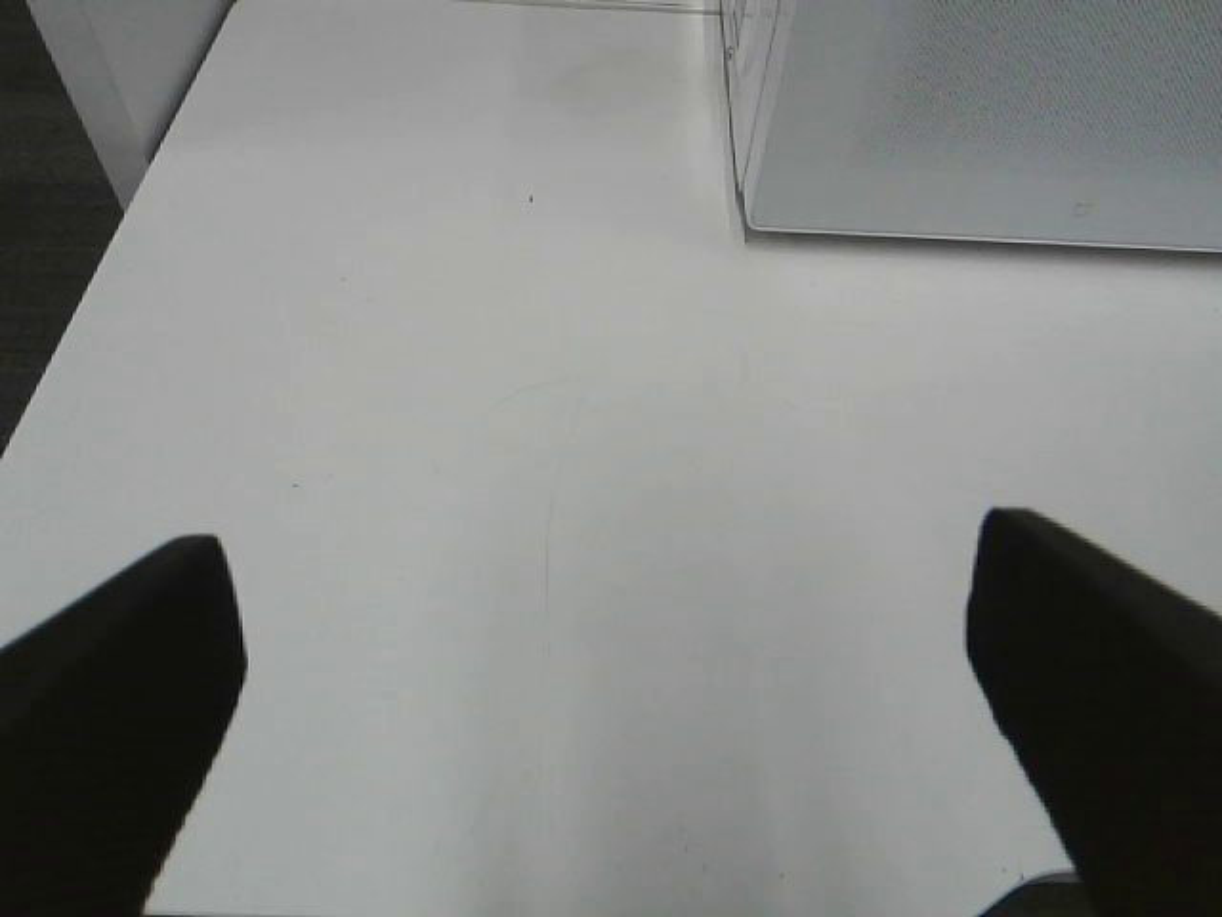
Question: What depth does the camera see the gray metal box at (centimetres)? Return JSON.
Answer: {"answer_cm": 47.6}

